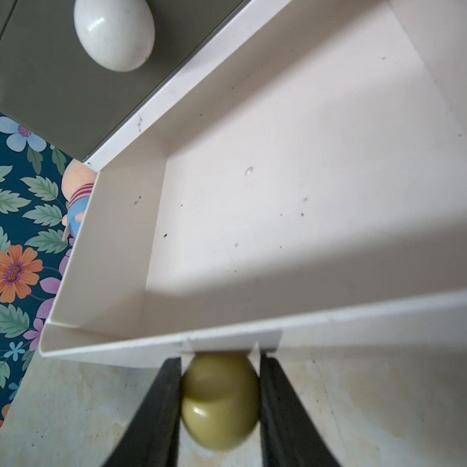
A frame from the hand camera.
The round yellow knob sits 8 cm from the camera.
